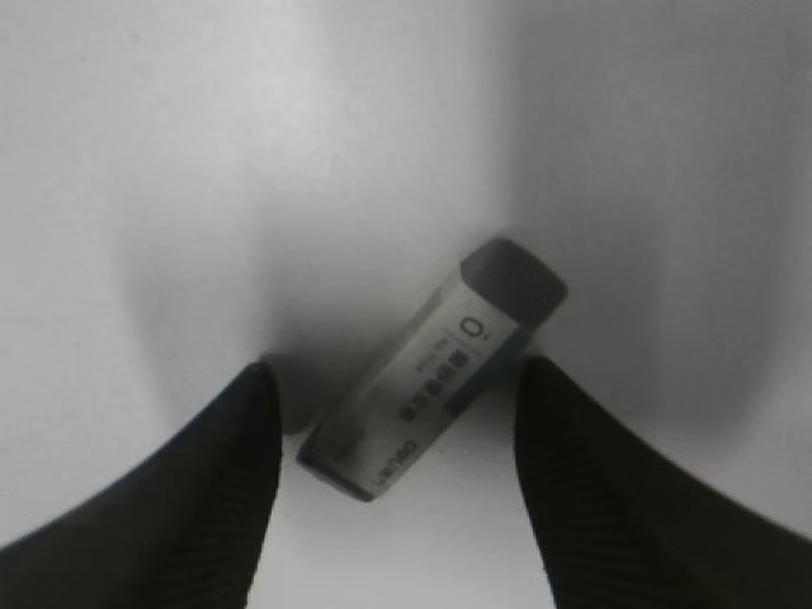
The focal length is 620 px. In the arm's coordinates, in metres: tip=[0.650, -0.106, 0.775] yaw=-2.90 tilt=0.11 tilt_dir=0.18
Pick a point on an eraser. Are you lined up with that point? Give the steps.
Eraser: pixel (435, 385)
Going straight down, the gripper lands at: (402, 411)
Error right in the image ≈ 0.007 m
Error up in the image ≈ 0.010 m
Image right, in the arm's axes = (cos(yaw), sin(yaw)) = (cos(-2.90), sin(-2.90)) = (-0.971, -0.239)
Image up, in the arm's axes = (-sin(yaw), cos(yaw)) = (0.239, -0.971)
Move = error right × image right + error up × image up = 0.007 × (-0.971, -0.239) + 0.010 × (0.239, -0.971) = (-0.004, -0.011) m
Goal = tip + move = (0.650, -0.106) + (-0.004, -0.011) = (0.646, -0.117) m
Distance to move = √((-0.004)² + (-0.011)²) = 0.012 m
Lined up (within 0.02 m)? 0.012 < 0.02, so yes
